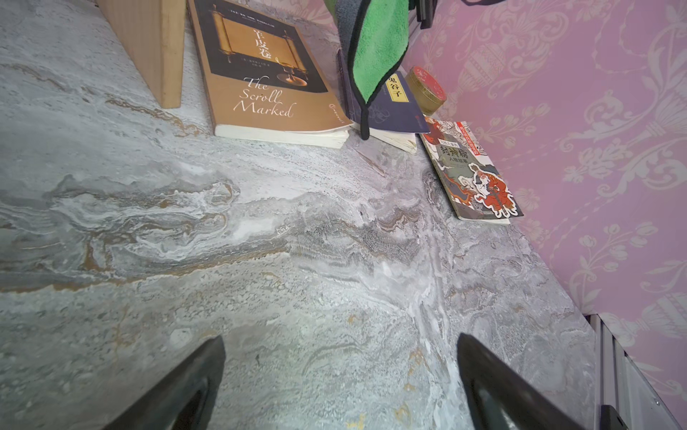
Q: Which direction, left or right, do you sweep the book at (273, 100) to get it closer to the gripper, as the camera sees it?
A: right
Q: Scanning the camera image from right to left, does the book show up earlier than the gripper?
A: no
